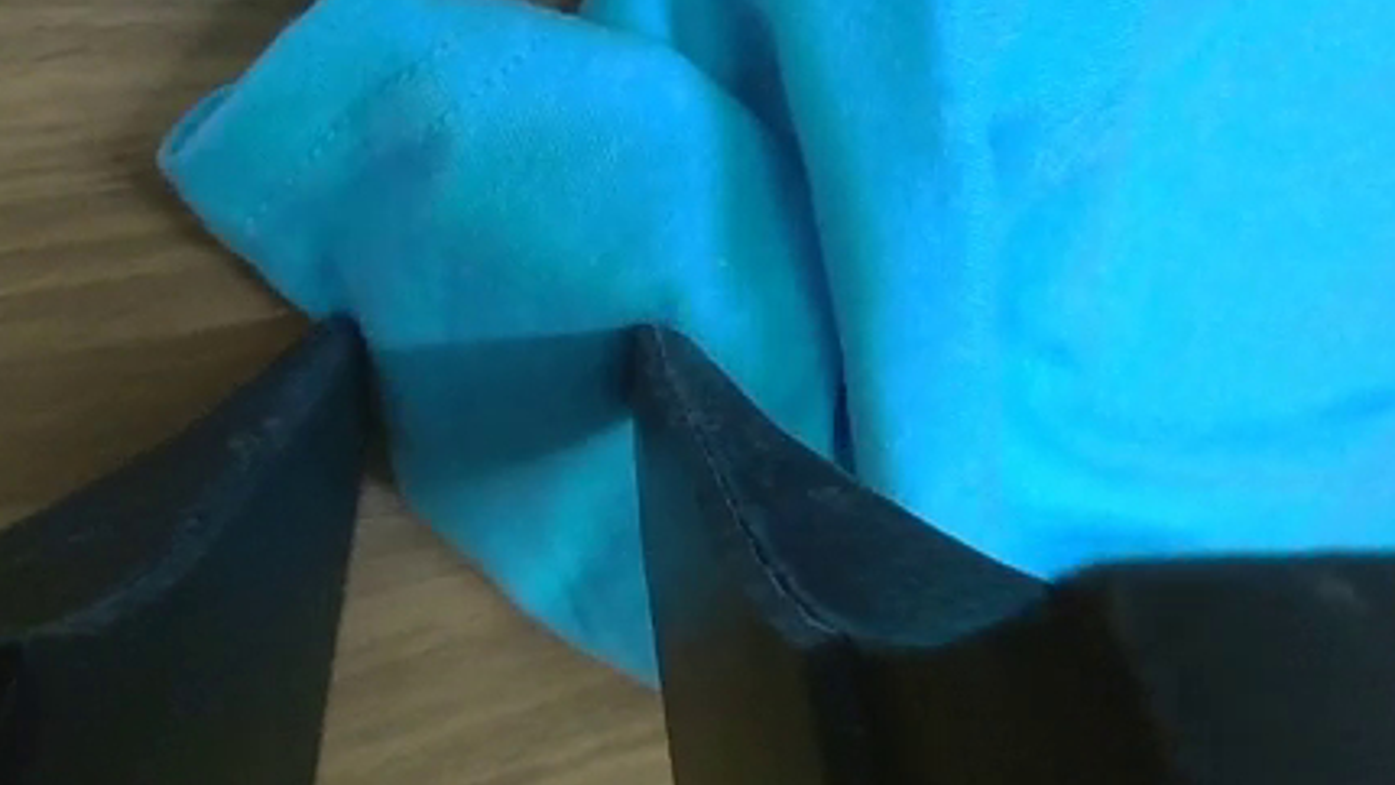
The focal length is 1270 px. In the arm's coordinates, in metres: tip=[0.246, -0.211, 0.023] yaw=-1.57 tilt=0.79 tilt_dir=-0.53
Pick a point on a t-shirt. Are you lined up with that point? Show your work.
T-shirt: pixel (475, 186)
Going straight down, the gripper lands at: (494, 357)
Error right in the picture ≈ -0.007 m
Error up in the picture ≈ 0.023 m
Picture right, in the arm's axes = (cos(yaw), sin(yaw)) = (cos(-1.57), sin(-1.57)) = (0.001, -1.000)
Picture up, in the arm's axes = (-sin(yaw), cos(yaw)) = (1.000, 0.001)
Move = error right × picture right + error up × picture up = -0.007 × (0.001, -1.000) + 0.023 × (1.000, 0.001) = (0.023, 0.007) m
New position = tip + move = (0.246, -0.211) + (0.023, 0.007) = (0.269, -0.204) m
Distance to move = √(0.023² + 0.007²) = 0.024 m
Lined up (within 0.02 m)? 0.024 ≥ 0.02, so no
